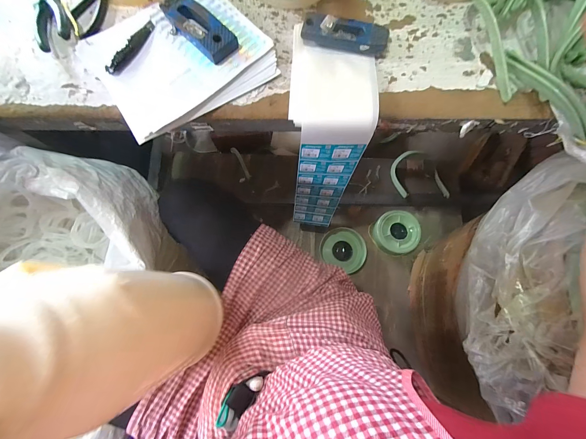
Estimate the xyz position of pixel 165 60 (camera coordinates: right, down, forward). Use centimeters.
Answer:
(-19.9, -24.9, 40.1)

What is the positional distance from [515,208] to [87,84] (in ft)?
2.36

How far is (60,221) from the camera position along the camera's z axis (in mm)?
502

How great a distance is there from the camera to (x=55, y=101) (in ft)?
1.29

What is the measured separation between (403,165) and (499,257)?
654 mm

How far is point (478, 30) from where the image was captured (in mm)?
427

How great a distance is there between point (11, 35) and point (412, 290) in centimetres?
107.9

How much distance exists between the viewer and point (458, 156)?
100.8 centimetres

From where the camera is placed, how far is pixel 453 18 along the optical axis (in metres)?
0.43

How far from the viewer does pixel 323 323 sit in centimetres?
43.0

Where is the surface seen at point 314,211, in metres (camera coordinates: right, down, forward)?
(0.062, -0.023, 0.737)

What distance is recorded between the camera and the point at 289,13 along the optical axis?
0.44 meters

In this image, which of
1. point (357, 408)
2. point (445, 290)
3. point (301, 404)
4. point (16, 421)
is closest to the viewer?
point (16, 421)

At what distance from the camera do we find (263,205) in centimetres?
94.6

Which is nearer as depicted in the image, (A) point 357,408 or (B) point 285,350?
(A) point 357,408

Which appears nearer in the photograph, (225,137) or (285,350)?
(285,350)

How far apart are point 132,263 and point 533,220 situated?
0.65 meters

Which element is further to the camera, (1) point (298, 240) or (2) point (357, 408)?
(1) point (298, 240)

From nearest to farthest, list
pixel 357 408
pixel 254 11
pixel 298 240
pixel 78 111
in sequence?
1. pixel 357 408
2. pixel 78 111
3. pixel 254 11
4. pixel 298 240

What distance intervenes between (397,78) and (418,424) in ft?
1.45

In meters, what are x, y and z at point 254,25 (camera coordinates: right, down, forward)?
(-0.063, -0.314, 0.416)

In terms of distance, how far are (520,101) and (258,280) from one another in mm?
513

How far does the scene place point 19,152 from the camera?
1.634ft
